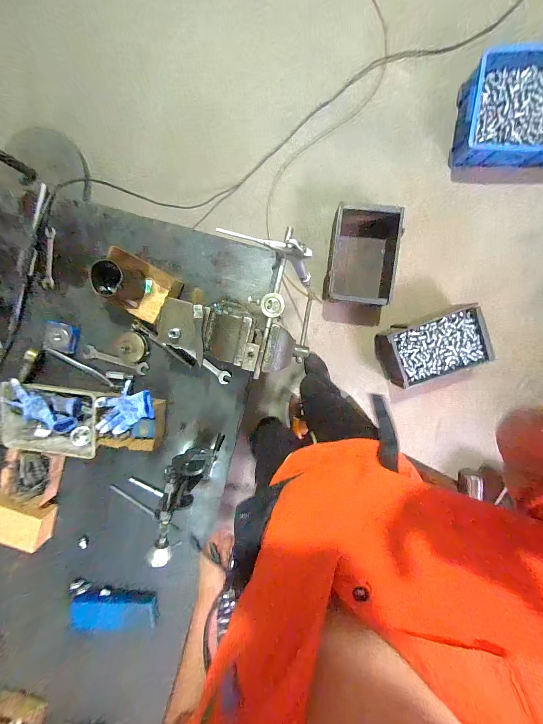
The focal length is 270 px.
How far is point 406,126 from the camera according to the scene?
1.124m

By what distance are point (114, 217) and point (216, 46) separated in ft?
3.681

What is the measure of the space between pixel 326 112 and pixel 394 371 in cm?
113.3

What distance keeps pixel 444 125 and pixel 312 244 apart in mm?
655

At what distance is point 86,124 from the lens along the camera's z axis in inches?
46.48

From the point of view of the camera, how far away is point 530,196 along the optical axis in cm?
108.2

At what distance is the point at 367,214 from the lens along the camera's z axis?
1050 millimetres

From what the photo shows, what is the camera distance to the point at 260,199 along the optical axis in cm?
117.8

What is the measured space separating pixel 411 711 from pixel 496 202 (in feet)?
5.113

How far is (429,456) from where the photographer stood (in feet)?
3.989

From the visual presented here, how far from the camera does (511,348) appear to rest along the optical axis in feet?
4.363

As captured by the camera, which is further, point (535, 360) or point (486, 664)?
point (535, 360)

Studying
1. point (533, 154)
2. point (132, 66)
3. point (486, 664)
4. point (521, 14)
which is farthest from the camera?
point (521, 14)

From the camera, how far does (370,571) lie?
211 millimetres

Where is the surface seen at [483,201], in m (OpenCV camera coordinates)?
(0.894, -0.676, 1.150)

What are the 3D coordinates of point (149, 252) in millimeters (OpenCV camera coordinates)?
(-298, -267, 665)

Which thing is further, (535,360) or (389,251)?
(535,360)

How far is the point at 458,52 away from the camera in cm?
97.5

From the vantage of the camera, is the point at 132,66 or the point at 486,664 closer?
the point at 486,664

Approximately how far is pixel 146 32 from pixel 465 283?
69.28 inches

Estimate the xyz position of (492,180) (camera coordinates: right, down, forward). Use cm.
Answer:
(88.3, -72.6, 109.0)

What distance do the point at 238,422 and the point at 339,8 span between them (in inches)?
64.56

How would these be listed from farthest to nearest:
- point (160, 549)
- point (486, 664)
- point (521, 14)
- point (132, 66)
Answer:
point (521, 14) > point (132, 66) > point (160, 549) > point (486, 664)
